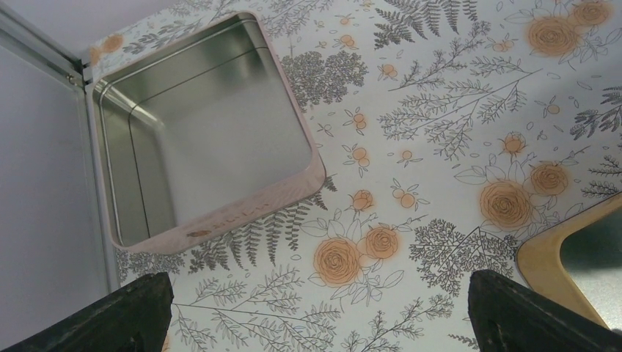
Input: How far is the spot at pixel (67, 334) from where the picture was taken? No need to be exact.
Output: Approximately 60 mm.
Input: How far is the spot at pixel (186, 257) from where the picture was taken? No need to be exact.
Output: Approximately 297 mm.
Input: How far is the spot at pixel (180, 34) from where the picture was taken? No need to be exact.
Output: Approximately 390 mm.
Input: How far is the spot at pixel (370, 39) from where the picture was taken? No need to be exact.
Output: Approximately 334 mm.
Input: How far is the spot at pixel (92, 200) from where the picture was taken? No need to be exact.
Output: Approximately 374 mm.
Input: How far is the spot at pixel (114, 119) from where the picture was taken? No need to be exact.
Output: Approximately 326 mm.
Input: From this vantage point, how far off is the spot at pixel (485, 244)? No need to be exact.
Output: Approximately 252 mm.
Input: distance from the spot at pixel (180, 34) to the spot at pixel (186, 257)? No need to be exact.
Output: Approximately 270 mm.
